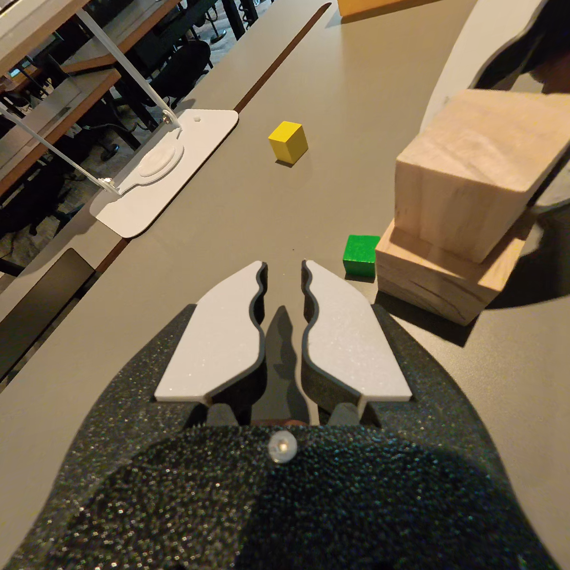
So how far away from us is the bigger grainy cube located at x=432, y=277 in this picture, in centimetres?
Roughly 10.9 cm.
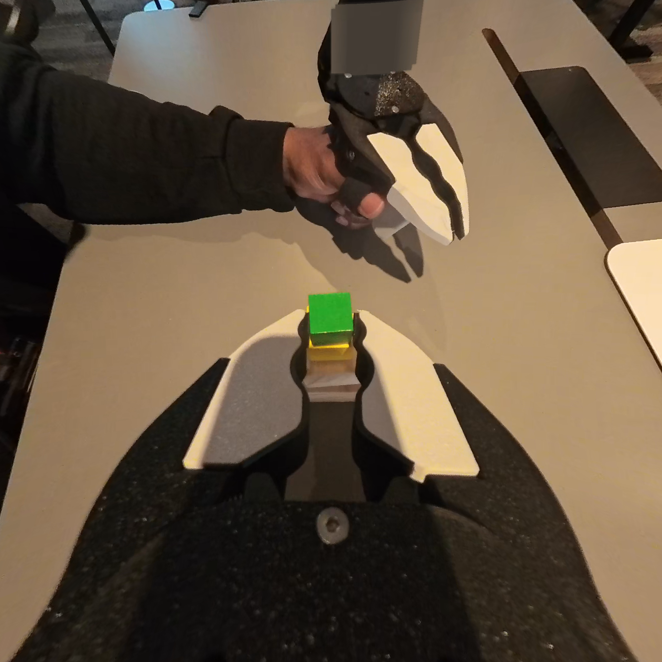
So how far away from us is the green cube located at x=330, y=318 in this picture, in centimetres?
Roughly 12.7 cm.
